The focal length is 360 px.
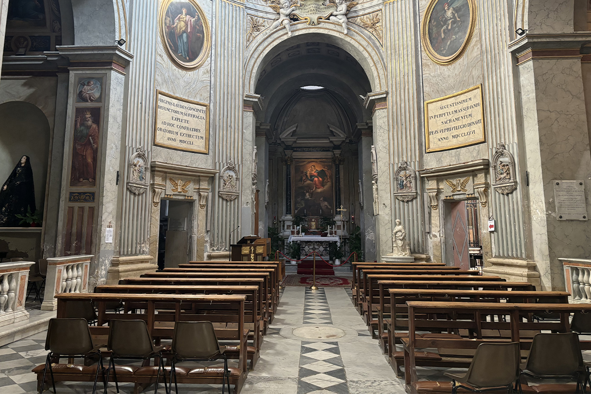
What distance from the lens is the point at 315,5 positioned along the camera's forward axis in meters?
13.5

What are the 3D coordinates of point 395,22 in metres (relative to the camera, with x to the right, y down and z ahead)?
(3.42, -5.99, 12.52)

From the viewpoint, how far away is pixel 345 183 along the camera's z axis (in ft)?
67.7

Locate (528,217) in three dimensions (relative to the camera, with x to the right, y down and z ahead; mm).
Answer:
(5412, 487, 8484)

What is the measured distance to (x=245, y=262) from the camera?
8523 mm

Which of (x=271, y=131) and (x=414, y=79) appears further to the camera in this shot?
(x=271, y=131)

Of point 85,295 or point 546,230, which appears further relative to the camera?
point 546,230

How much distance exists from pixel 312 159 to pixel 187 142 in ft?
34.6

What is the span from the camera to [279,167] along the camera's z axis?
21.2 meters

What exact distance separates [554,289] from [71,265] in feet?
33.1

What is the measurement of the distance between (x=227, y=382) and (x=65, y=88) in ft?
31.2

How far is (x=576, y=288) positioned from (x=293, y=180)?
14.9m

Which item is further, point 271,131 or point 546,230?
point 271,131

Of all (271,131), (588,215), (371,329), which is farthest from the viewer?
(271,131)

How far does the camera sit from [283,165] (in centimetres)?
2106

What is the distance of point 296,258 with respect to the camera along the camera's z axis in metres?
17.4

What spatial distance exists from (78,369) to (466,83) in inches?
441

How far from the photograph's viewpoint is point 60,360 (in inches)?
178

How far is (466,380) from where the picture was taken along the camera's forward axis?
9.42ft

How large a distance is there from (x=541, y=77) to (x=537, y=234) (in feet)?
11.8

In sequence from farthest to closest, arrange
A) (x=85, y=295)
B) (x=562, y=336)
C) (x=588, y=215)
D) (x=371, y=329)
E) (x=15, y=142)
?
1. (x=15, y=142)
2. (x=588, y=215)
3. (x=371, y=329)
4. (x=85, y=295)
5. (x=562, y=336)

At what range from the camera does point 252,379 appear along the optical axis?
3.98 m

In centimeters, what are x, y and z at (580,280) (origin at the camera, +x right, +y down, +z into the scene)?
(555, 163, 710)
